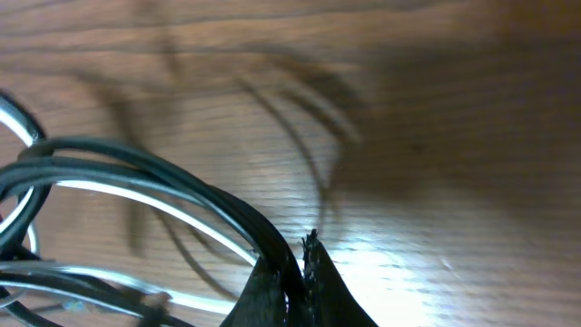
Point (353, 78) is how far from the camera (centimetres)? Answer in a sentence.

The distance from the camera to point (353, 78) comes out to 12.2cm.

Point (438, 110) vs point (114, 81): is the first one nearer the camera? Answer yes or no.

Yes

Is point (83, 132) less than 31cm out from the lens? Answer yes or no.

Yes

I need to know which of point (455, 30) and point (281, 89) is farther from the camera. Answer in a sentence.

When point (455, 30) and point (281, 89) are compared by camera distance, the farther is point (281, 89).

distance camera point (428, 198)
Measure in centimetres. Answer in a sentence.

The distance from the camera to point (428, 198) comes out to 11.7cm.

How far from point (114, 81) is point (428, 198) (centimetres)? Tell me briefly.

The distance separating point (428, 198) and point (114, 81) is roughly 17.0cm.

